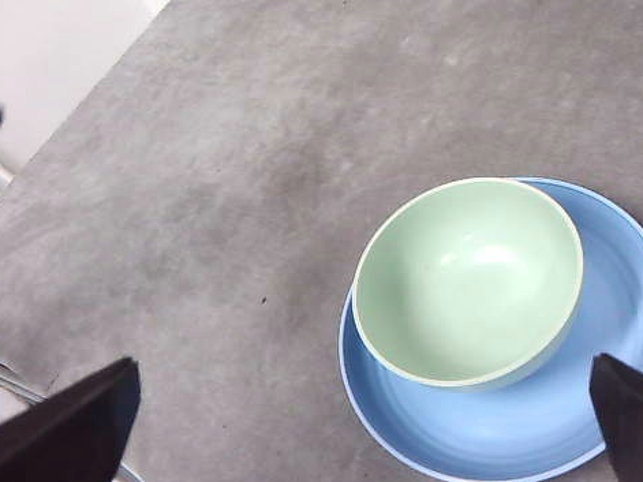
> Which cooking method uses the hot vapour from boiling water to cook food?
Steaming
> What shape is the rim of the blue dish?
The rim of the blue dish is round.
> Based on this wrist cam shot, is the bowl @ [468, 279] left of where the TCP is now? True or false?
False.
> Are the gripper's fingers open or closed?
Open, spread wide apart
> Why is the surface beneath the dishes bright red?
The surface beneath the dishes isn't red; it's a mottled grey.
> How far should I advance the hand so its fingertips are level with the bowl @ [468, 279]?
0.265 m.
